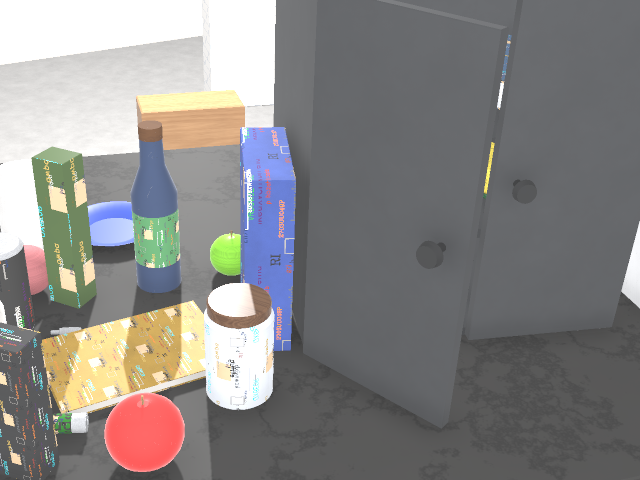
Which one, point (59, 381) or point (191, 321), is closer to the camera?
point (59, 381)

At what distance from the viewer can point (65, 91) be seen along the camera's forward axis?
3765 mm

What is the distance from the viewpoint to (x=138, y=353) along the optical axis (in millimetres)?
1004

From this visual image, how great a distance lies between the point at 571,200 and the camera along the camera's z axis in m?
0.994

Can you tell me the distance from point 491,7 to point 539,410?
1.801ft

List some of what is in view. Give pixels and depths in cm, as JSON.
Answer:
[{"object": "jar", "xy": [239, 346], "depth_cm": 89.0}, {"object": "book", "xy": [126, 358], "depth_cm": 99.4}]

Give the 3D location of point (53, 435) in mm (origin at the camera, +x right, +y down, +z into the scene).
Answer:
(-266, 195, 839)

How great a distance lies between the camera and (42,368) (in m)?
0.796

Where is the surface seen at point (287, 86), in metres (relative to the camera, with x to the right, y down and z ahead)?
(-0.040, -0.190, 1.043)

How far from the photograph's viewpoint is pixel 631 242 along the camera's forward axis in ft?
3.427

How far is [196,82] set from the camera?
3942mm

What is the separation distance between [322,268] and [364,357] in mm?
113

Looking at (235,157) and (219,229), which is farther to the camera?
(235,157)

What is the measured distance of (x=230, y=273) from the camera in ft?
3.821

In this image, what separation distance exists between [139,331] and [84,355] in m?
0.076

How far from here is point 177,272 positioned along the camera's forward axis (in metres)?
1.143

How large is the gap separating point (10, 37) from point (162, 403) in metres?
3.615

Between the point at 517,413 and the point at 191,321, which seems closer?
the point at 517,413
